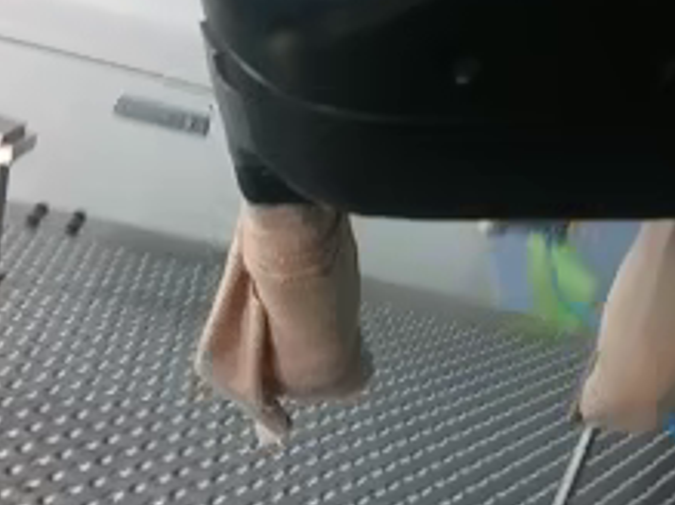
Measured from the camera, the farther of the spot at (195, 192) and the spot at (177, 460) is the spot at (195, 192).
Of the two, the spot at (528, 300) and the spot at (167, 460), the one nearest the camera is the spot at (167, 460).
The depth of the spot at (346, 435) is 0.591 meters.
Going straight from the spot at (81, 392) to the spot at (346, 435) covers 0.161 meters.
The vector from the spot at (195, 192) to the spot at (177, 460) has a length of 0.784 meters.
